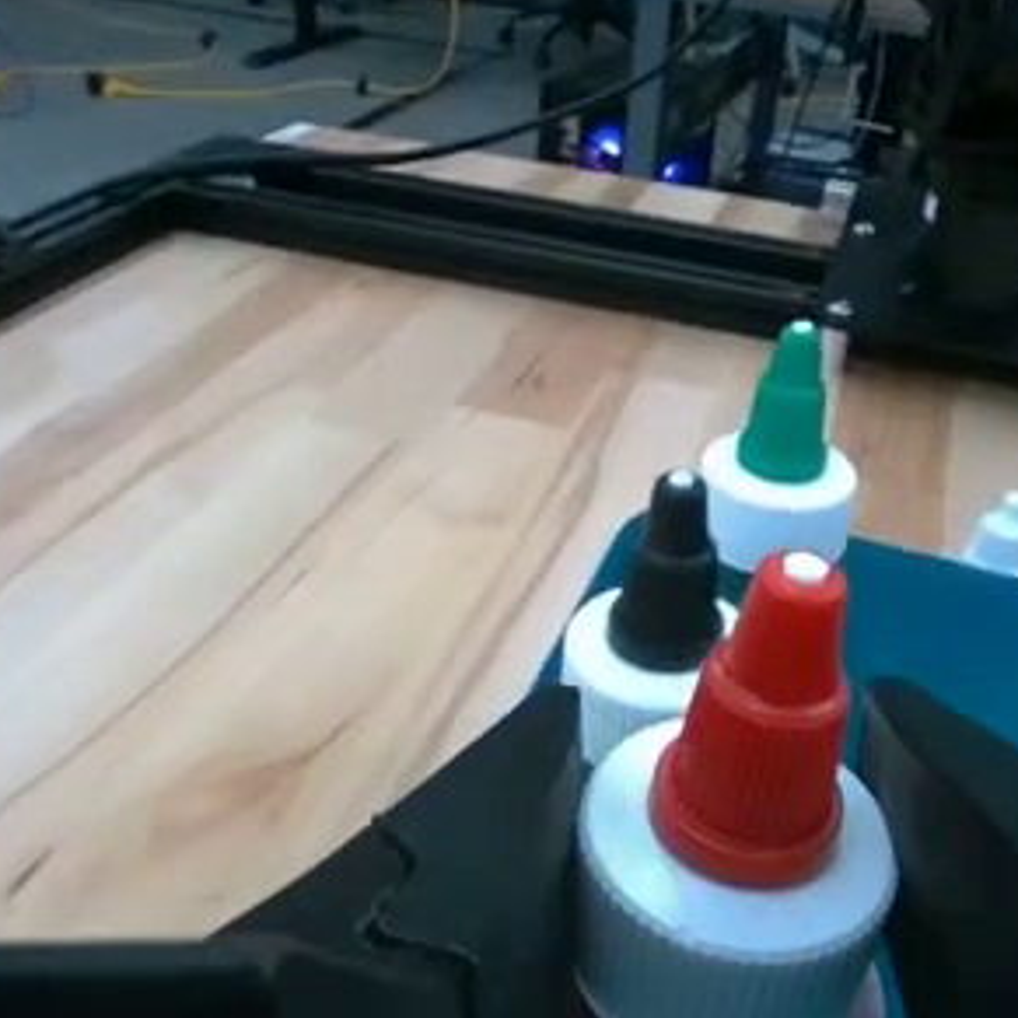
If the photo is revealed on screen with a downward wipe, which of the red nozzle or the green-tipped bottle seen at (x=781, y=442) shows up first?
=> The green-tipped bottle.
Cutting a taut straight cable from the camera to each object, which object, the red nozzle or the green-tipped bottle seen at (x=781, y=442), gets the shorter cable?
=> The red nozzle.
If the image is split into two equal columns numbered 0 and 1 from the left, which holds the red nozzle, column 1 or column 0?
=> Column 1.
